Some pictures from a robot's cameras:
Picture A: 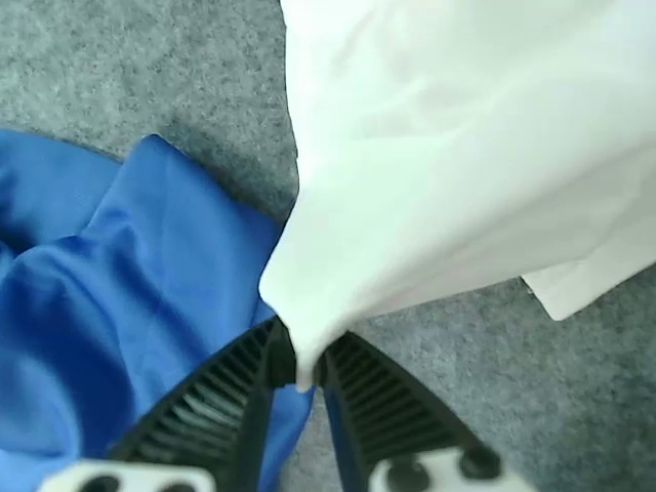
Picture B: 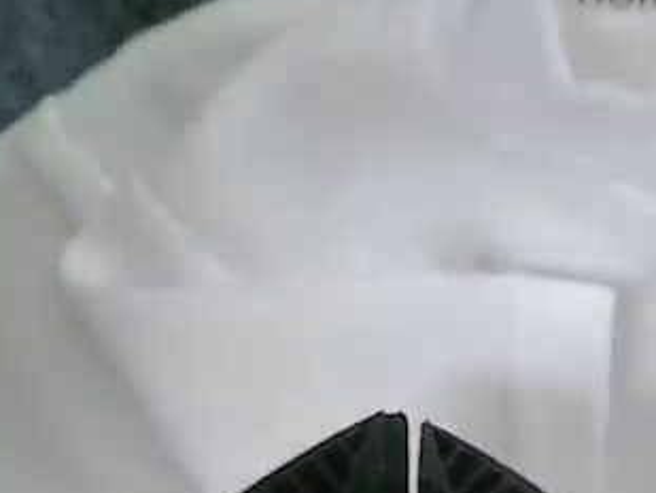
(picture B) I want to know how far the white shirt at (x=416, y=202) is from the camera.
0.143 m
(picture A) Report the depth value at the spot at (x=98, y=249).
0.183 m
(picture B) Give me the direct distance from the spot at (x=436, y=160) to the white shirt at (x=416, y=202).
0.007 m
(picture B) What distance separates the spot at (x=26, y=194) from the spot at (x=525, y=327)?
0.082 m
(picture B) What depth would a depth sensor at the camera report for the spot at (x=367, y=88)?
0.138 m
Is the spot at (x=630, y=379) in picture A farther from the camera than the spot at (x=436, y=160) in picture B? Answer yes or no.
yes
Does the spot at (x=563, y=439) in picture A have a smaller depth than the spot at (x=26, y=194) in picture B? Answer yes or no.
no
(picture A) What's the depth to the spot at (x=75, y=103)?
0.195 m
